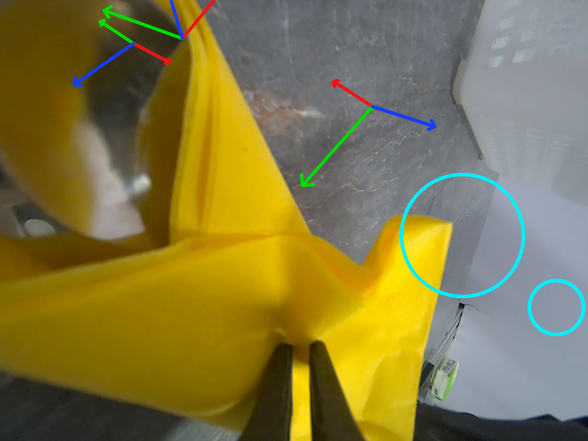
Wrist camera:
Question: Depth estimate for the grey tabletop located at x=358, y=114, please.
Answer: 0.104 metres.

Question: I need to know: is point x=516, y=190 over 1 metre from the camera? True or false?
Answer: False.

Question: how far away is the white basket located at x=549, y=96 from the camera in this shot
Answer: 0.131 metres.

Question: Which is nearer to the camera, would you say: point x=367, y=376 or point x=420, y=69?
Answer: Point x=367, y=376.

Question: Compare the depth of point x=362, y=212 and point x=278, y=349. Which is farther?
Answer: Point x=362, y=212.

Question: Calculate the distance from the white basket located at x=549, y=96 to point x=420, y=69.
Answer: 0.070 metres.

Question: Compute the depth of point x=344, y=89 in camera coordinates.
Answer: 0.095 metres.

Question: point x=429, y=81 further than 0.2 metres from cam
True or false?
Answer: False.

